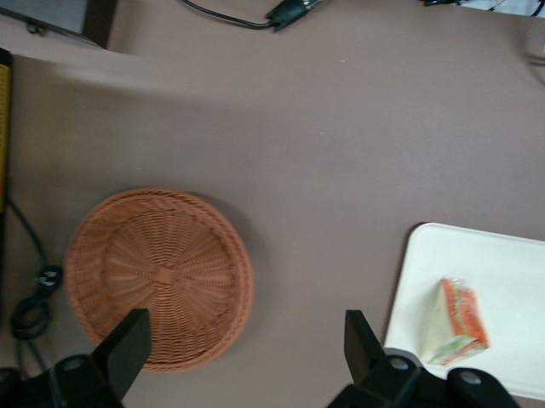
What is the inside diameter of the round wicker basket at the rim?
27 cm

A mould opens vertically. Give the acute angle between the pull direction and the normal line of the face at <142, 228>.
8°

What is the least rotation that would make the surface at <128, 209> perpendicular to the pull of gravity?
55°

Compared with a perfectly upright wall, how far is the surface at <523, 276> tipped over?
89°

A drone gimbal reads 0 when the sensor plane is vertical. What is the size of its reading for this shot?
83°

